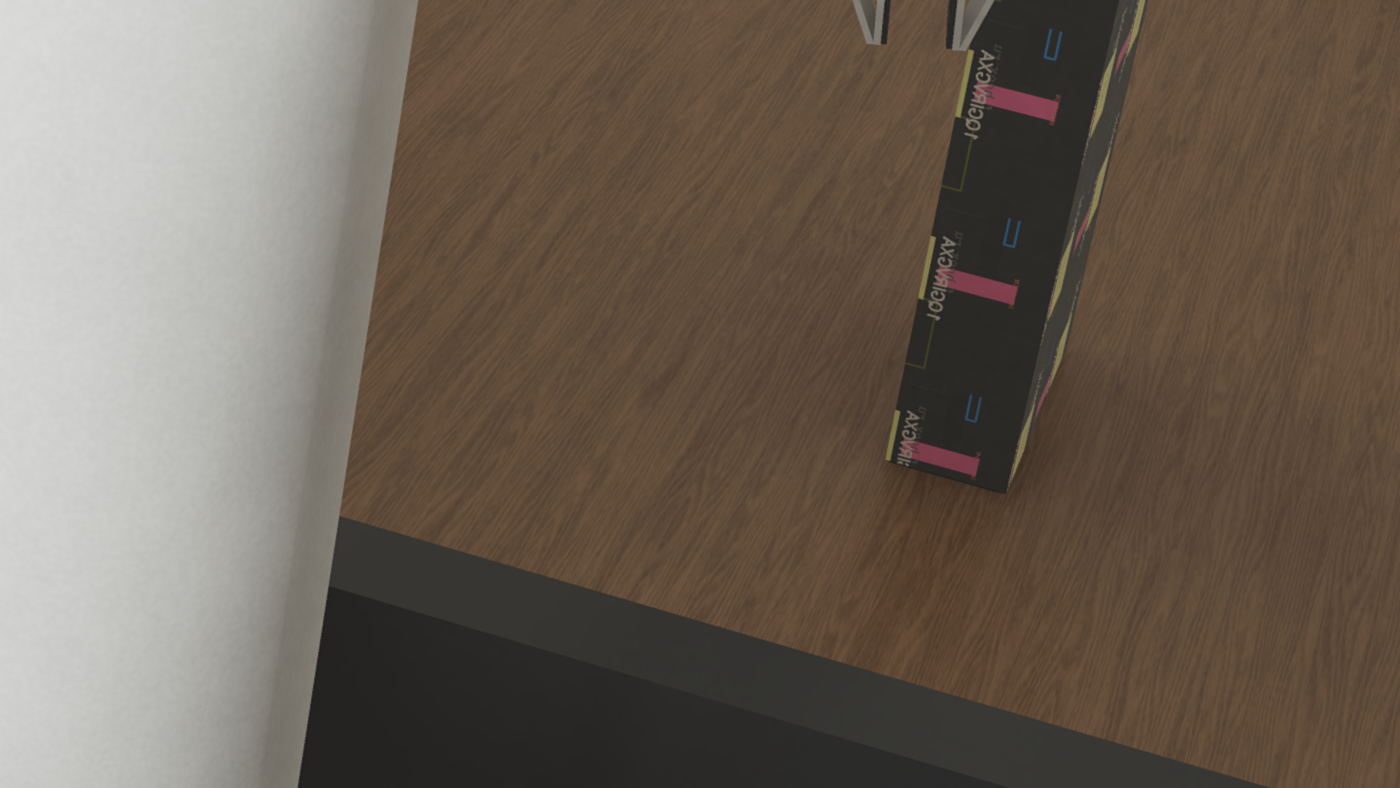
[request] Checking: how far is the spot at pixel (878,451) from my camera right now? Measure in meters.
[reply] 2.56
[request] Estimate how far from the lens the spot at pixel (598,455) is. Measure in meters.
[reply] 2.50
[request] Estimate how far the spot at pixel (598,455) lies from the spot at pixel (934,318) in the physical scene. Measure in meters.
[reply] 0.29
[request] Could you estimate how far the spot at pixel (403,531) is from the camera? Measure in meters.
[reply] 2.37
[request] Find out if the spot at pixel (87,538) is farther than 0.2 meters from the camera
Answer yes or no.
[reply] Yes
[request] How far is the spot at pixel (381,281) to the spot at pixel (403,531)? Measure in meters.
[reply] 0.37
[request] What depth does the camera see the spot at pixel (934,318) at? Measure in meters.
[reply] 2.47
